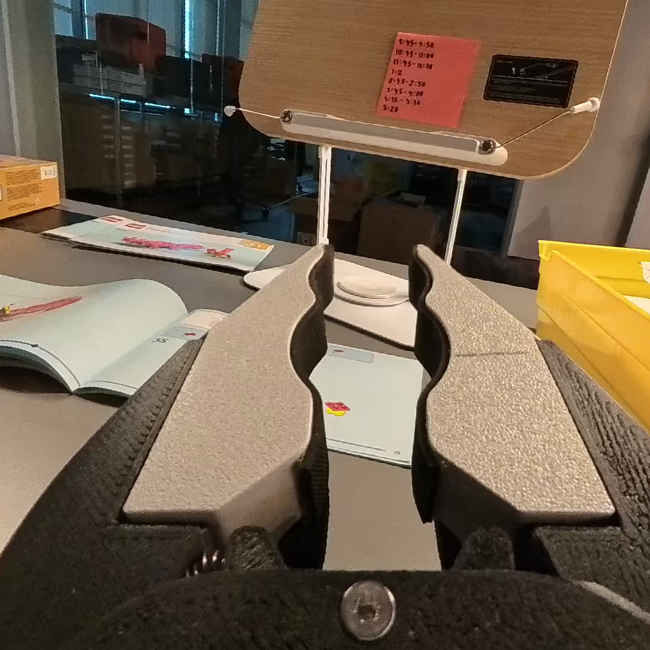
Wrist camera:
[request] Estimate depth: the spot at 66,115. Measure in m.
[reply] 3.473
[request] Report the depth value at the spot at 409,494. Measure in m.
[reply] 0.227
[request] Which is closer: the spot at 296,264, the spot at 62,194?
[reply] spot at 296,264
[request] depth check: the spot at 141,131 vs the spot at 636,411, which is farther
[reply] spot at 141,131
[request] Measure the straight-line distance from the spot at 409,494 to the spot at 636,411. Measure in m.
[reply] 0.120
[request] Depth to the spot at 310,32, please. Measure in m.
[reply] 0.432
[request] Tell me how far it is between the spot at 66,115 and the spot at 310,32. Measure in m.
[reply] 3.770
